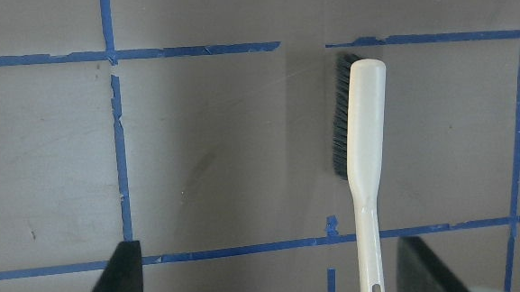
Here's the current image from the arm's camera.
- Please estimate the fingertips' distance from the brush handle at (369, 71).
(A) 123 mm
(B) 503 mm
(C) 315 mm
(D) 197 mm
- C
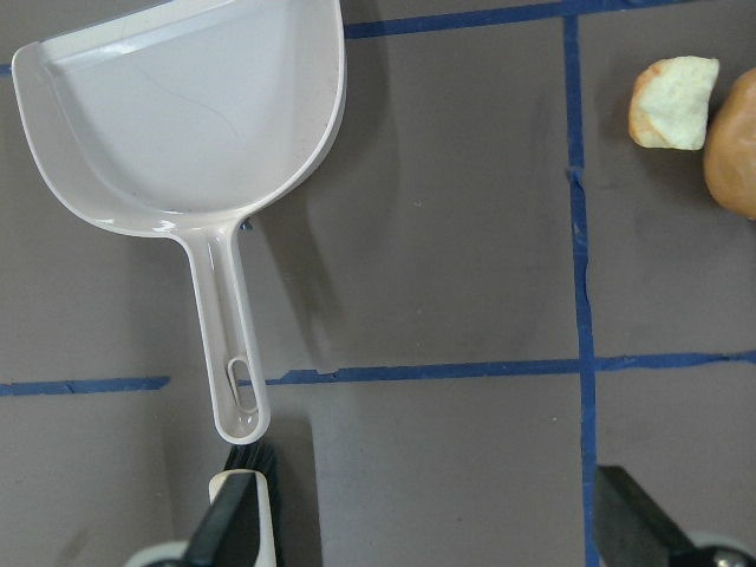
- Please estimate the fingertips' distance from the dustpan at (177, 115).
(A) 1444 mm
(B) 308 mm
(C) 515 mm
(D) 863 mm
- B
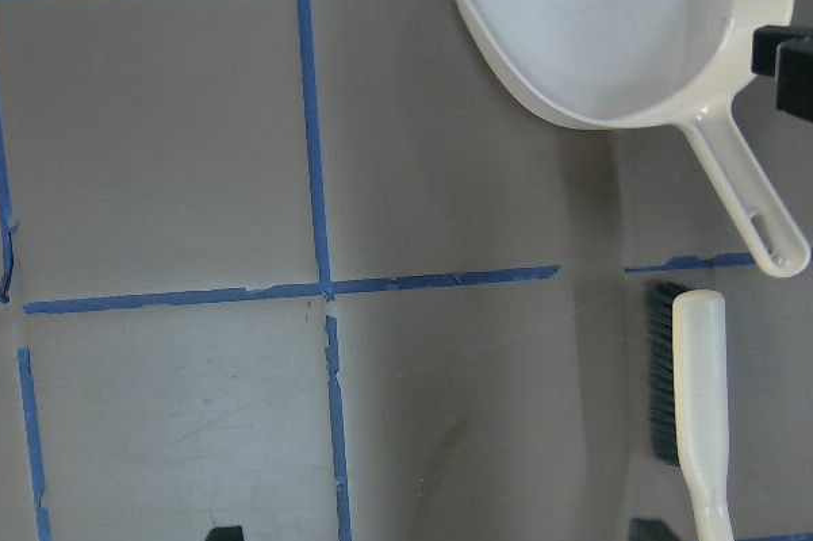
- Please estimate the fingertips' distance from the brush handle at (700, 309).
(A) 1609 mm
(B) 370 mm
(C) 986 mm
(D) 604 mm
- B
